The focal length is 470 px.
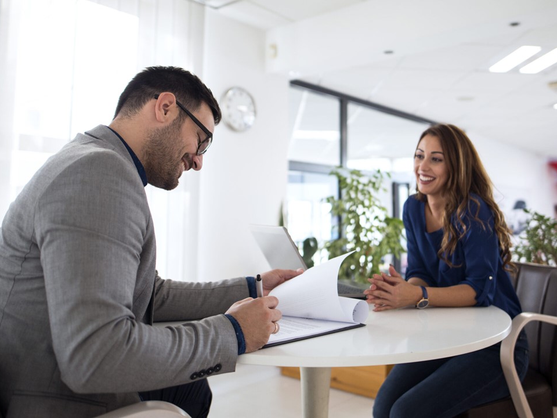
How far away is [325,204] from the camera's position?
17.6ft

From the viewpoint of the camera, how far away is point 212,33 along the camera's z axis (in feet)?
12.6

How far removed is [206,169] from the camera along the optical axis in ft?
12.4

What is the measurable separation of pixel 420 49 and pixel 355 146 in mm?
2908

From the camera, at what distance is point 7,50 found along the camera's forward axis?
2591 millimetres

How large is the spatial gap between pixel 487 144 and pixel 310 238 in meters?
5.89

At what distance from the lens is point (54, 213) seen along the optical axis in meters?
0.83

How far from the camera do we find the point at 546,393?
1680 mm

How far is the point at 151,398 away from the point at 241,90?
305cm

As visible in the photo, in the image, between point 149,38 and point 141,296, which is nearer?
point 141,296

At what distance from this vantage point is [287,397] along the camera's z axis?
3315 mm

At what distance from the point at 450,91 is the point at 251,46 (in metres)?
2.81

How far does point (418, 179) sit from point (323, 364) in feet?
4.22

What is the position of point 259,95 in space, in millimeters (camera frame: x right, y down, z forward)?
(-176, -1014, 4235)

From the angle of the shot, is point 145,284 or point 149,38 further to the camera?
point 149,38

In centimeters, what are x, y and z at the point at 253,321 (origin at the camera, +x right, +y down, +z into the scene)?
(-5, 24, 100)

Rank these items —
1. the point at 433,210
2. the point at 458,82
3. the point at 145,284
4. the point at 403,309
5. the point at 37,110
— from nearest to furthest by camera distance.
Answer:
the point at 145,284
the point at 403,309
the point at 433,210
the point at 37,110
the point at 458,82

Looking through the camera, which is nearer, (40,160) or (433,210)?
(433,210)

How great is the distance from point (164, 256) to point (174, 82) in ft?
7.60

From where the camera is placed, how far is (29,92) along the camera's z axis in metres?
2.69

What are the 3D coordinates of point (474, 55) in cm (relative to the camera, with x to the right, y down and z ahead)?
(183, -143, 447)

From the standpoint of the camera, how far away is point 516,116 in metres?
7.11

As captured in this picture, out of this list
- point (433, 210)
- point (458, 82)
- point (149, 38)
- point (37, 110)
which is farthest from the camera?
point (458, 82)
